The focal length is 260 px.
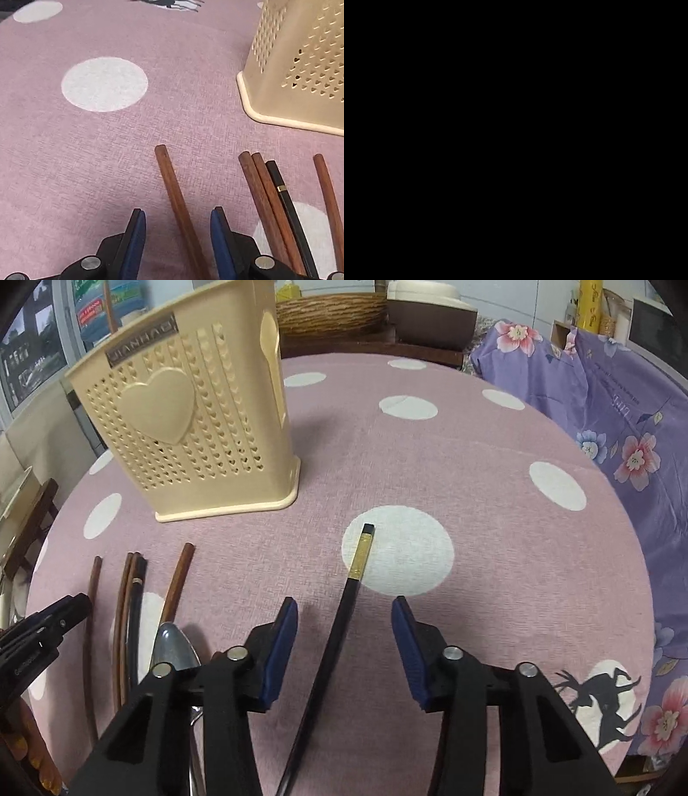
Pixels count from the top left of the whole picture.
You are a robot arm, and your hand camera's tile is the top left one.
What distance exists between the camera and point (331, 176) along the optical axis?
6.61 inches

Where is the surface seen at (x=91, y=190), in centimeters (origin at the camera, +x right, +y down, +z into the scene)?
(-4.6, 2.8, 13.9)

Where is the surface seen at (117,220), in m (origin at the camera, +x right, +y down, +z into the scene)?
(-0.029, 0.042, 0.130)

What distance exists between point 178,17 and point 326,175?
247 millimetres

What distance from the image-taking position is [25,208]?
0.409 ft

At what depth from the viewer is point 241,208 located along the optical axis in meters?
0.14

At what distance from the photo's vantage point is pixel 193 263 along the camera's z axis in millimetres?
120

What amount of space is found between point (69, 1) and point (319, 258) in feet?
1.31

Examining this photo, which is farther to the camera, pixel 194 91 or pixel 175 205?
pixel 194 91

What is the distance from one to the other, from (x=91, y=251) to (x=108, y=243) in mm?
41

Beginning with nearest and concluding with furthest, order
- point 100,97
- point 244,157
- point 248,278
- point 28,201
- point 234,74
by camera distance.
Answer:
1. point 248,278
2. point 28,201
3. point 244,157
4. point 100,97
5. point 234,74

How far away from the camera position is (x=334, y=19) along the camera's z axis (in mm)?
119

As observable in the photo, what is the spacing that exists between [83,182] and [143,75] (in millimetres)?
107

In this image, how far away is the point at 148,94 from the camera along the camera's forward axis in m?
0.20

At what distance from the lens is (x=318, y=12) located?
11.8 cm

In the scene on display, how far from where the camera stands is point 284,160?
17.2 cm

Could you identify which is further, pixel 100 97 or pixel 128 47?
pixel 128 47
